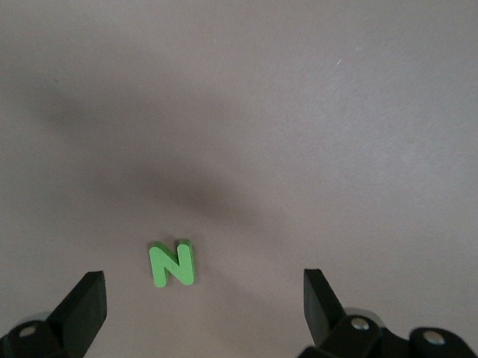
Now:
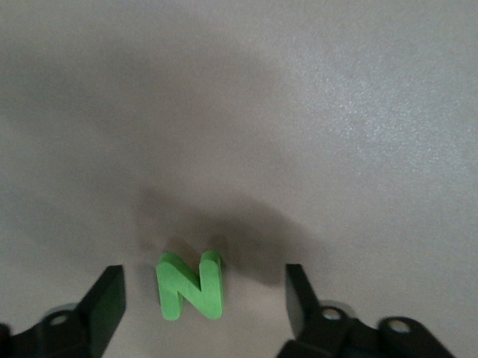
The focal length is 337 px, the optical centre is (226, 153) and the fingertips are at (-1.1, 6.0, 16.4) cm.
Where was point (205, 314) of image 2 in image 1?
[182, 281]
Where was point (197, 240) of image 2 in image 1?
[176, 230]
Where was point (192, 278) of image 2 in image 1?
[173, 257]
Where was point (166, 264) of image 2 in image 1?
[156, 248]
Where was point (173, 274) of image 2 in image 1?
[161, 255]
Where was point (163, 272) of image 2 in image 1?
[154, 254]
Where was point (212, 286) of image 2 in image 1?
[186, 262]
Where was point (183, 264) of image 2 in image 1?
[167, 248]
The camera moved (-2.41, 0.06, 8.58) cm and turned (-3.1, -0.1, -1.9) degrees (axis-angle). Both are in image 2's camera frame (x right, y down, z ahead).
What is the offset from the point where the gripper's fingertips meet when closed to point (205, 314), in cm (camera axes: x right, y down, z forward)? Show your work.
Same point in image 1: (182, 281)
Lens distortion: small
Corrected for the turn = (182, 281) rotated by (3.1, 0.1, 1.9) degrees = (180, 259)
Disparity in y = 259 - 314 = -55 px
Pixels from centre = 259 - 153 = 106 px
Depth = (focal length * move down - pixels from centre * move ahead) / disparity = (337 * 0.06 - 106 * 8.58) / (-55) = (20.22 - 909.48) / (-55) = -889.26 / (-55) = 16.2 cm
Right of the camera = (x - centre x) * depth / focal length = (205 - 226) * 16.2 / 337 = -1.0 cm
Down from the camera = (y - centre y) * depth / focal length = (314 - 153) * 16.2 / 337 = 7.7 cm
From the fingertips = (right, down, depth) - fingertips = (-1.0, 7.7, 16.2) - (-1.1, 6.0, 16.4) = (0.1, 1.7, -0.2) cm
Between the fingers? maybe
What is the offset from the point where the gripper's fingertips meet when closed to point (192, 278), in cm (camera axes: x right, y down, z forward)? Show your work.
Same point in image 1: (173, 257)
Lens distortion: small
Corrected for the turn = (173, 257) rotated by (3.1, 0.1, 1.9) degrees = (171, 236)
Disparity in y = 236 - 278 = -42 px
Pixels from centre = 236 - 153 = 83 px
Depth = (focal length * move down - pixels from centre * move ahead) / disparity = (337 * 0.06 - 83 * 8.58) / (-42) = (20.22 - 712.14) / (-42) = -691.92 / (-42) = 16.5 cm
Right of the camera = (x - centre x) * depth / focal length = (192 - 226) * 16.5 / 337 = -1.7 cm
Down from the camera = (y - centre y) * depth / focal length = (278 - 153) * 16.5 / 337 = 6.1 cm
From the fingertips = (right, down, depth) - fingertips = (-1.7, 6.1, 16.5) - (-1.1, 6.0, 16.4) = (-0.6, 0.1, 0.1) cm
Between the fingers? yes
